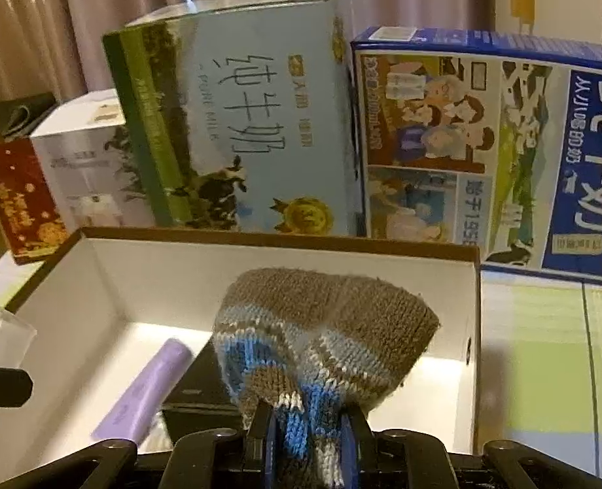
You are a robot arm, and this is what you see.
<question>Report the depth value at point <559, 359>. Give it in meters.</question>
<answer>Around 0.372 meters.</answer>
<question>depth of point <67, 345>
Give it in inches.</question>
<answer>Around 15.8 inches.</answer>
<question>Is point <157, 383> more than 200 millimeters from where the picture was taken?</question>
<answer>Yes.</answer>
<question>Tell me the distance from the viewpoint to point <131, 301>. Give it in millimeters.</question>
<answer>Around 453 millimeters.</answer>
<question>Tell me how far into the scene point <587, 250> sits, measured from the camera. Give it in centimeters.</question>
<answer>Around 42.2 centimeters.</answer>
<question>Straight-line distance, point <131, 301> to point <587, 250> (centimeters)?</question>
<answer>Around 44.9 centimeters.</answer>
